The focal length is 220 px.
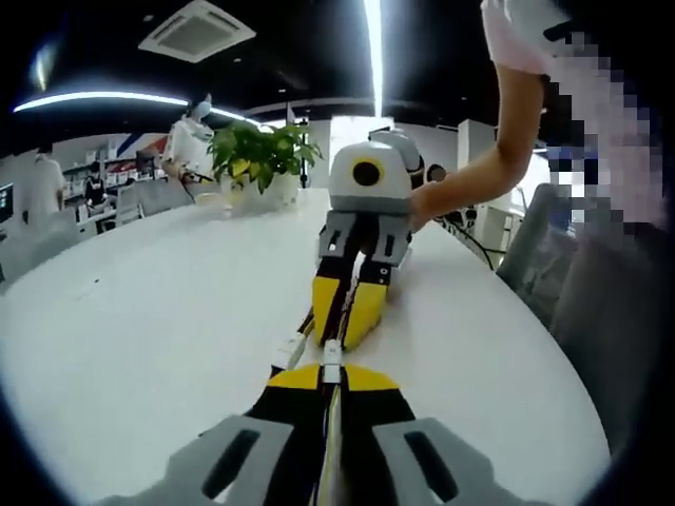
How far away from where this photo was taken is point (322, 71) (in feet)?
9.30

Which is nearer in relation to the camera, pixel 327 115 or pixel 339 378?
pixel 339 378

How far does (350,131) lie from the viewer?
15.820 feet

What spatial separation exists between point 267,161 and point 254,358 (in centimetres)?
59.7

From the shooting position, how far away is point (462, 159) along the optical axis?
13.459 ft

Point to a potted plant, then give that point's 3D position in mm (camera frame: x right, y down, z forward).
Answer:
[257, 158], at (-228, -300, 570)

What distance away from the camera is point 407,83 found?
2919 millimetres

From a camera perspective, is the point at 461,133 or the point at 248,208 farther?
the point at 461,133

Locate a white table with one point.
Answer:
(137, 316)

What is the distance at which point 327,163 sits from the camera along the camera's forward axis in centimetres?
511.9

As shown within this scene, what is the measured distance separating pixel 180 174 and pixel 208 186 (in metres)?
0.20

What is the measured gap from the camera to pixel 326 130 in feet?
16.12

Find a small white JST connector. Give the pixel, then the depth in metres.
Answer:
(330, 365), 0.124 metres

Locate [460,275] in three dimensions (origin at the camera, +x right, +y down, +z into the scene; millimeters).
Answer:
(171, 19, 274)

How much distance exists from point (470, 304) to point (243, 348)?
0.22 meters

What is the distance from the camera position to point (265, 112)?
4.65m

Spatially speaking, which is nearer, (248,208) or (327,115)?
(248,208)

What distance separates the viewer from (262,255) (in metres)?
0.32

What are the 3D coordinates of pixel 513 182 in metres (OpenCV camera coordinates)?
(0.294, -0.132, 0.266)

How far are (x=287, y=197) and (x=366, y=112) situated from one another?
5.21 metres
